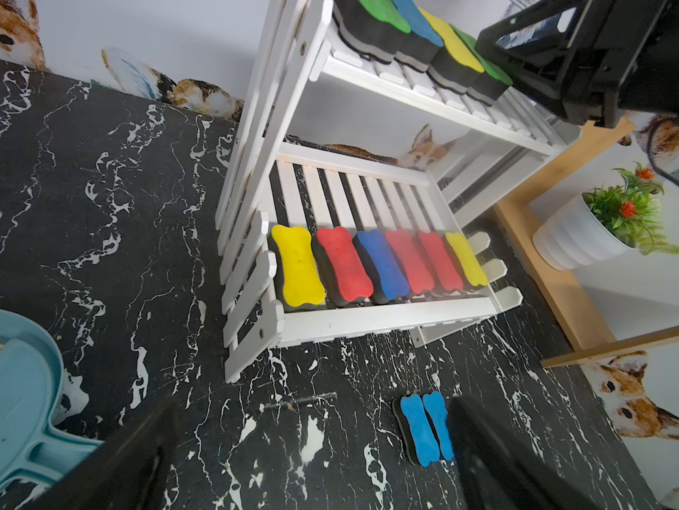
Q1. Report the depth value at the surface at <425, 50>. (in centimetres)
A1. approximately 19.2 centimetres

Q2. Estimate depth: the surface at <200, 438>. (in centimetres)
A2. approximately 26.5 centimetres

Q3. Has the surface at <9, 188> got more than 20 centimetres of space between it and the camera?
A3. yes

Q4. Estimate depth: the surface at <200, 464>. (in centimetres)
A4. approximately 25.6 centimetres

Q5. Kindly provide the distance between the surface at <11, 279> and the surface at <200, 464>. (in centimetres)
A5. approximately 24.5 centimetres

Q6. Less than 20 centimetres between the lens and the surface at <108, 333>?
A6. no

